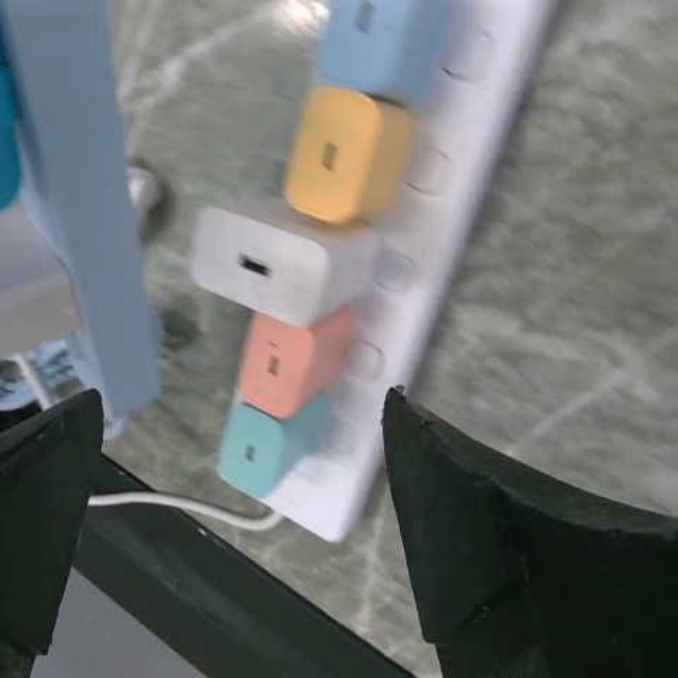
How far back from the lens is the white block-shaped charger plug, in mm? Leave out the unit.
195
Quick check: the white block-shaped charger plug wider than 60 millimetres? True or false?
False.
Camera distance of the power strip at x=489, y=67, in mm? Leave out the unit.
193
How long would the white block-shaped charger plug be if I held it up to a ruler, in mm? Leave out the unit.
75
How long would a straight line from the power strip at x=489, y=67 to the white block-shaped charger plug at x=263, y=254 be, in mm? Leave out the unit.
103
